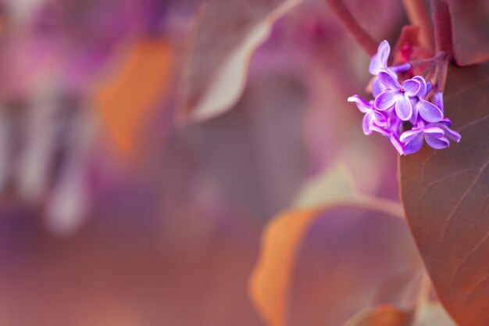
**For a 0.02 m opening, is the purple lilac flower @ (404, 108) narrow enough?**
no

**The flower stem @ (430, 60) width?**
About 0.002 m across.

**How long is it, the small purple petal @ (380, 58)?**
Roughly 0.010 m at its longest.

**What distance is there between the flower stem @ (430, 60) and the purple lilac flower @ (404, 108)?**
Straight line: 0.023 m.

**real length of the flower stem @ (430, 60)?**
0.011 m or so.

